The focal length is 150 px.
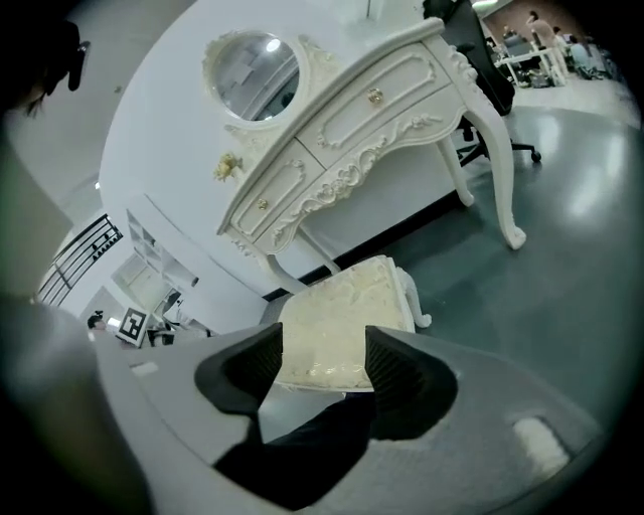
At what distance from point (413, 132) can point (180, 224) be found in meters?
1.85

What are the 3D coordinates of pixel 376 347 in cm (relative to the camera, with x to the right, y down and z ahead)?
(3.3, 5.3, 7.9)

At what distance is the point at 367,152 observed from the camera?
32.4 centimetres

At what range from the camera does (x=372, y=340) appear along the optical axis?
0.08 m

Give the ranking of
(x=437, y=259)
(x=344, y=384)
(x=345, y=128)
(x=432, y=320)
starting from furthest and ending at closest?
(x=437, y=259), (x=432, y=320), (x=345, y=128), (x=344, y=384)

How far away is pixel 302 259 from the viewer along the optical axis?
3.956 feet

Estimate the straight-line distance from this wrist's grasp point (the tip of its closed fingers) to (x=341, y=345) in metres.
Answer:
0.18

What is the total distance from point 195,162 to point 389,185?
126.0 cm

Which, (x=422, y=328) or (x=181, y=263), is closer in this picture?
(x=422, y=328)

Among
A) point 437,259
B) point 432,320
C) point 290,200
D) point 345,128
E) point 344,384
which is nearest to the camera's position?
point 344,384

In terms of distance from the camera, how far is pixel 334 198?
41.8 centimetres

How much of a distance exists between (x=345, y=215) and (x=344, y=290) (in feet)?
2.20

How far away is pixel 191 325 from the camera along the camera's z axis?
124.9 centimetres

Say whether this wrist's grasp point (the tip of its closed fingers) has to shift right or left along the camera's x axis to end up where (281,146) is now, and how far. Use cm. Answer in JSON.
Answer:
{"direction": "left", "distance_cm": 9.8}

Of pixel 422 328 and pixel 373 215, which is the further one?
pixel 373 215

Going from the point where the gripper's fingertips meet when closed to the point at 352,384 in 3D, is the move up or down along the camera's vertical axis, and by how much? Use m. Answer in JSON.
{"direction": "down", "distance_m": 0.141}

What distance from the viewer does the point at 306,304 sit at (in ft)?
1.29

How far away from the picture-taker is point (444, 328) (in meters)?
0.46

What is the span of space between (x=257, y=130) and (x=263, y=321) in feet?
5.48

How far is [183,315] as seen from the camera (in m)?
1.11

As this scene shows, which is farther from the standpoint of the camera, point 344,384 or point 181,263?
point 181,263

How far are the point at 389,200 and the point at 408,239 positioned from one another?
10.50 inches

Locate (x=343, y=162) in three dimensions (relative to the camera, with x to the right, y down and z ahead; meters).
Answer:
(0.057, -0.244, 0.355)

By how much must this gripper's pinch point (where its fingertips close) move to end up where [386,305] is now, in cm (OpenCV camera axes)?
(11.8, 3.0, 13.5)

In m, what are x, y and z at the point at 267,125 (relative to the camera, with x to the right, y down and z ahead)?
(-0.267, -0.649, 0.590)

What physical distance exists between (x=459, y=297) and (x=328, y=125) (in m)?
0.74

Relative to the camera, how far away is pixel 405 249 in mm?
836
